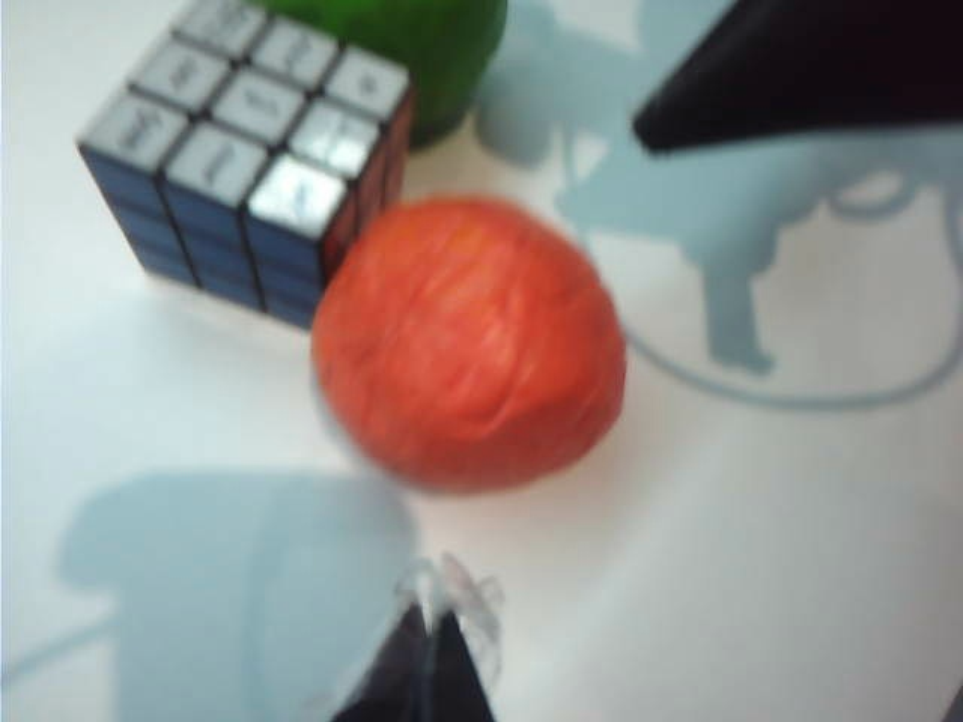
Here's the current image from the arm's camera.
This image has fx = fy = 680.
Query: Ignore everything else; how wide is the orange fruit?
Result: My estimate is 2.8 inches.
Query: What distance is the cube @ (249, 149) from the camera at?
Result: 6.0 inches or so.
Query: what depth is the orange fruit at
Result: Somewhere near 5.4 inches.
